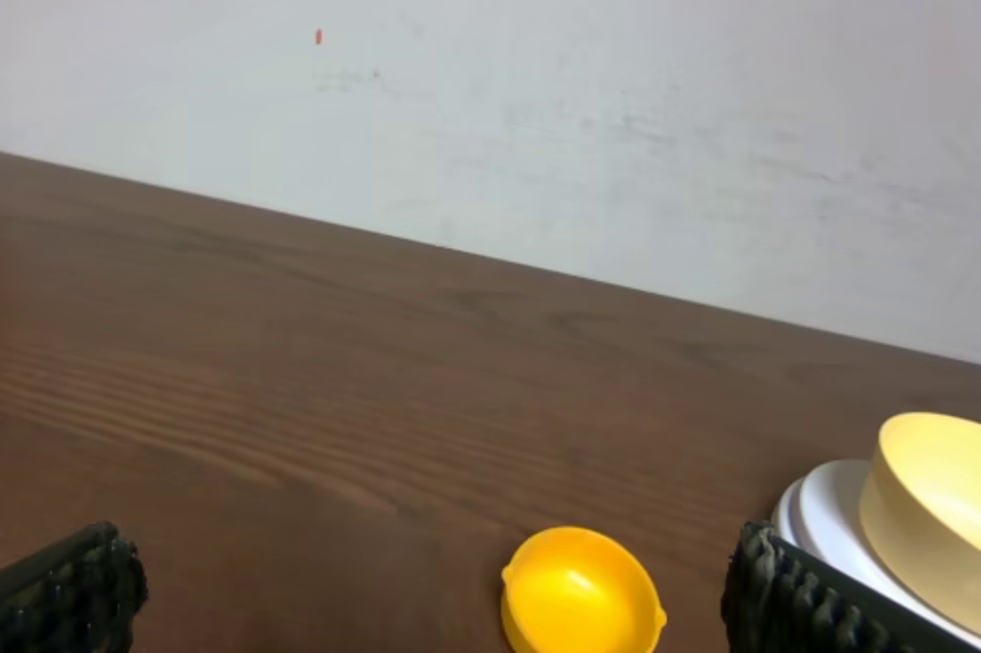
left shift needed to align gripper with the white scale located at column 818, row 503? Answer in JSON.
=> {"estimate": false}
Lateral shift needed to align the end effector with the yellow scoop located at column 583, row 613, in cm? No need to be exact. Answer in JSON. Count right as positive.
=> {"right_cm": 6}
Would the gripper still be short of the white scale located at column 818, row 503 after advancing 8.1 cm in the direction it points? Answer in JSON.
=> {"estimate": true}
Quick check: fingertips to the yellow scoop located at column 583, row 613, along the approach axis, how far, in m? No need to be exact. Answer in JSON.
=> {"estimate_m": 0.13}
